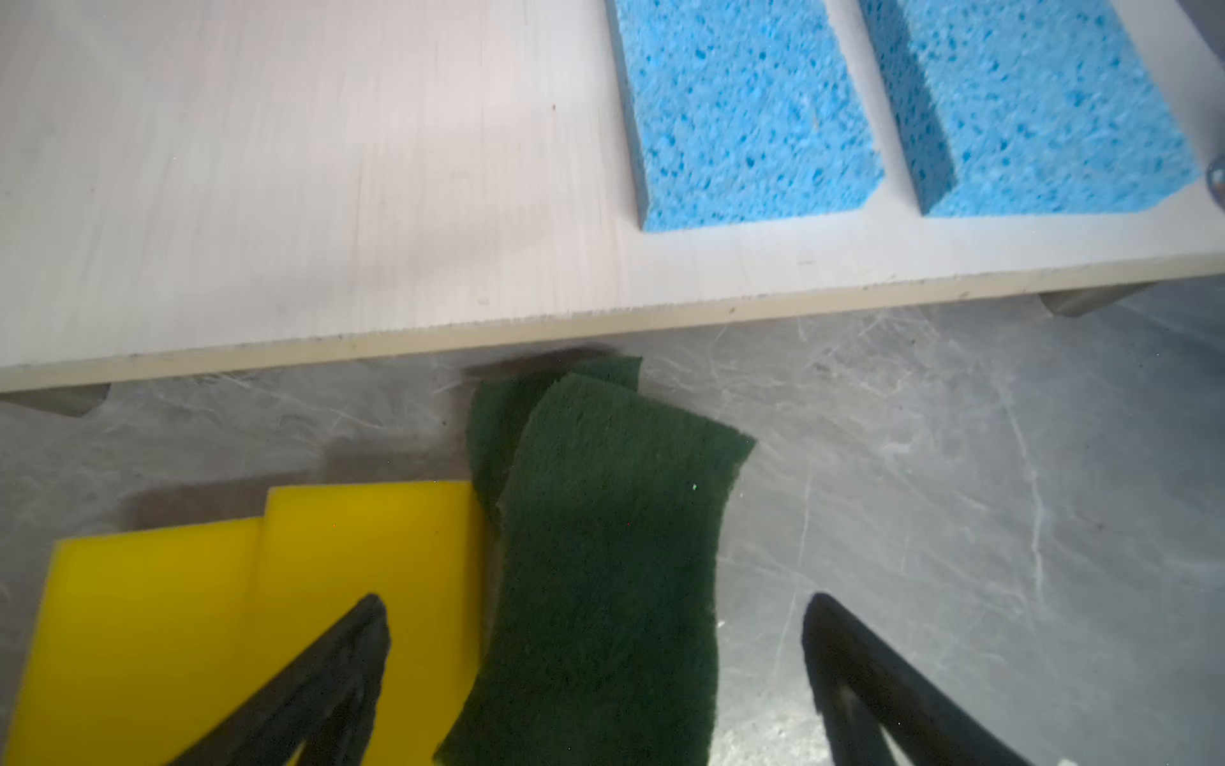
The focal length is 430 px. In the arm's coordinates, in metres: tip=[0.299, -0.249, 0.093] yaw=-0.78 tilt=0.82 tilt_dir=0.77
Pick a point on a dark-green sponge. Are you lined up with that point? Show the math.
Dark-green sponge: at (597, 682)
Spot straight below the gripper: (591, 606)
Error right in the image ~ 0.001 m
Error up in the image ~ -0.017 m
Image right, in the arm's axes = (cos(yaw), sin(yaw)) = (cos(-0.78), sin(-0.78)) = (0.711, -0.703)
Image up, in the arm's axes = (-sin(yaw), cos(yaw)) = (0.703, 0.711)
Move = error right * image right + error up * image up = 0.001 * (0.711, -0.703) + (-0.017) * (0.703, 0.711) = (-0.011, -0.013) m
Goal = tip + move = (0.299, -0.249) + (-0.011, -0.013) = (0.288, -0.262) m
Distance to move = sqrt((-0.011)**2 + (-0.013)**2) = 0.017 m
Lined up (within 0.02 m)? 0.017 < 0.02, so yes
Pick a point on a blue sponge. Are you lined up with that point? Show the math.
Blue sponge: at (750, 136)
Spot straight below the gripper: (591, 606)
Error right in the image ~ 0.050 m
Error up in the image ~ 0.128 m
Image right, in the arm's axes = (cos(yaw), sin(yaw)) = (cos(-0.78), sin(-0.78)) = (0.711, -0.703)
Image up, in the arm's axes = (-sin(yaw), cos(yaw)) = (0.703, 0.711)
Move = error right * image right + error up * image up = 0.050 * (0.711, -0.703) + 0.128 * (0.703, 0.711) = (0.126, 0.056) m
Goal = tip + move = (0.299, -0.249) + (0.126, 0.056) = (0.425, -0.193) m
Distance to move = sqrt(0.126**2 + 0.056**2) = 0.138 m
Lined up (within 0.02 m)? 0.138 >= 0.02, so no
